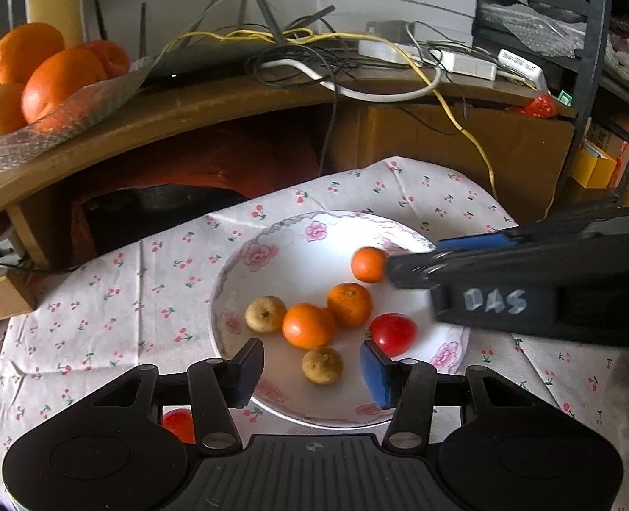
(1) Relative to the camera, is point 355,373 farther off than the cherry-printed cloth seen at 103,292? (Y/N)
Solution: N.
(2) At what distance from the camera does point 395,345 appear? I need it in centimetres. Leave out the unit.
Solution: 19.3
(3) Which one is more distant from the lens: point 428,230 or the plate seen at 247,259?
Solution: point 428,230
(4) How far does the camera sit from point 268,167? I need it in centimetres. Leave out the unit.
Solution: 39.0
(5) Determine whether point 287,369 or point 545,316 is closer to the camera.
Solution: point 545,316
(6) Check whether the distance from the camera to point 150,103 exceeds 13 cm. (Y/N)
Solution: Y.
